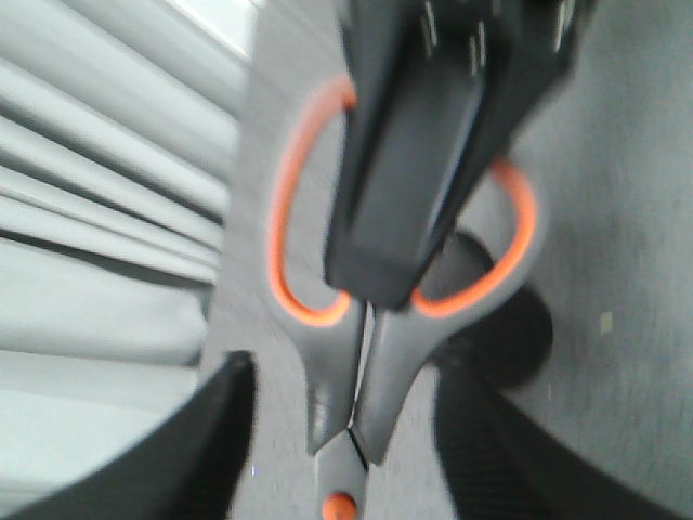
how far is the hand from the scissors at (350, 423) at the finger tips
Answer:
~0.047 m.
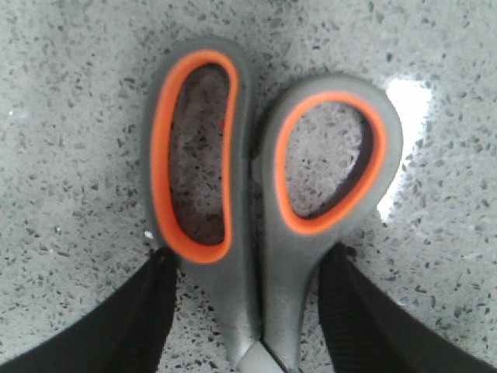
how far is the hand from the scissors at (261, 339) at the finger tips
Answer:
~0.021 m.
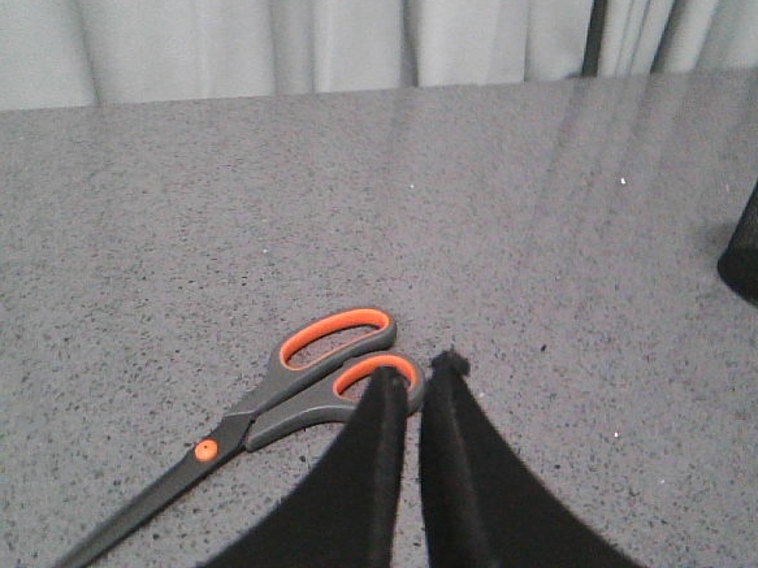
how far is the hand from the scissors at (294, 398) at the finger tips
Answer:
~0.213 m.
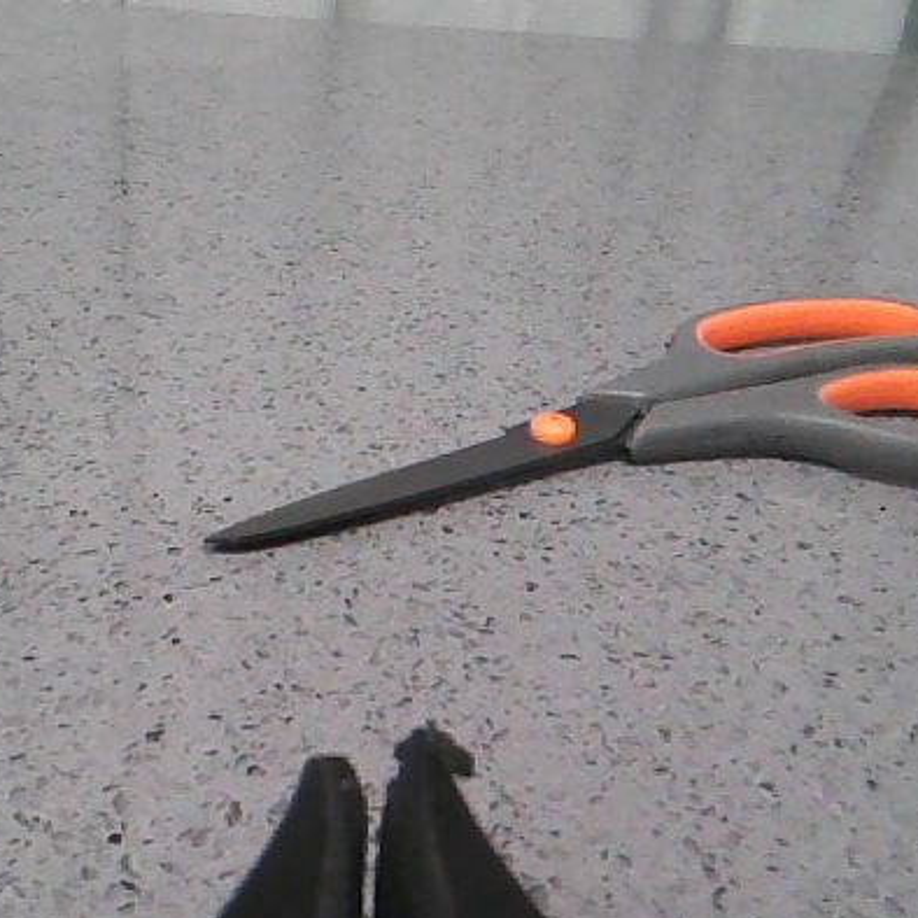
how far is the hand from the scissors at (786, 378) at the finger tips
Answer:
~0.203 m.
